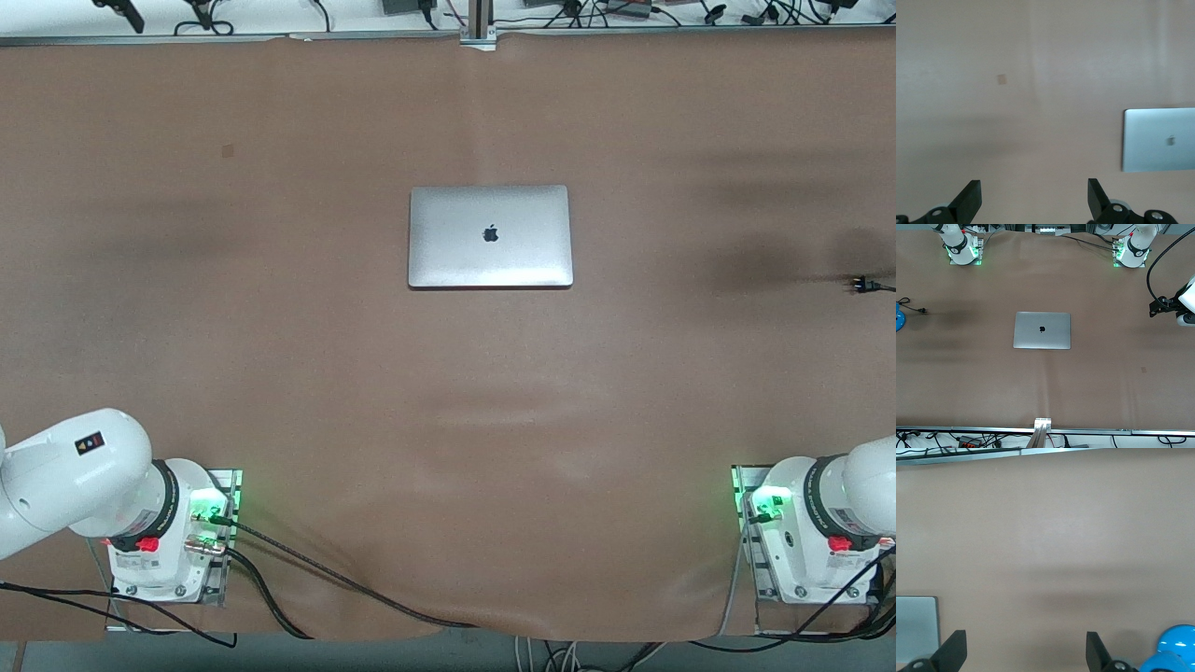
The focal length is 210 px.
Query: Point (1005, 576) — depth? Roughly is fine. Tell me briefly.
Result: Around 583 millimeters.
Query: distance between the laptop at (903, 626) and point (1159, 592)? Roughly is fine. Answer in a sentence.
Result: The distance is about 755 millimeters.
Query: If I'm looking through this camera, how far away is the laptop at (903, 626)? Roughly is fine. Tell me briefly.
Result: Maybe 618 millimeters.
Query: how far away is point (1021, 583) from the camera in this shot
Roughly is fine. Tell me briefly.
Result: 580 millimeters or so.
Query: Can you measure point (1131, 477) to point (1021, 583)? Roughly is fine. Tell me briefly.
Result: 408 millimeters
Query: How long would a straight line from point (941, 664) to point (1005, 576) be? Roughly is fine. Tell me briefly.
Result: Roughly 475 millimeters in a straight line.
